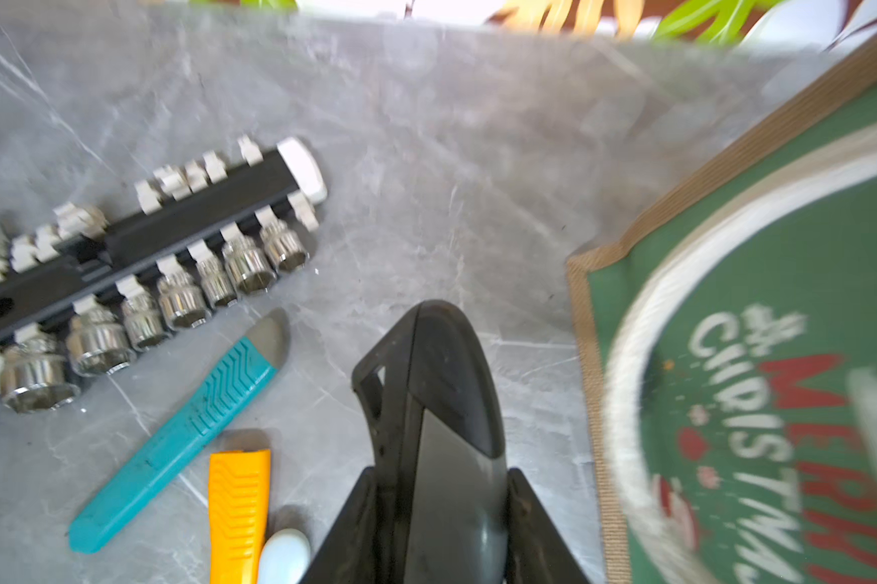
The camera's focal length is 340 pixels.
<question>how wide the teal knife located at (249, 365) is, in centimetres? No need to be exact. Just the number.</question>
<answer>3</answer>
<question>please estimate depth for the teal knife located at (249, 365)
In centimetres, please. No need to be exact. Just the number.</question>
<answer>22</answer>
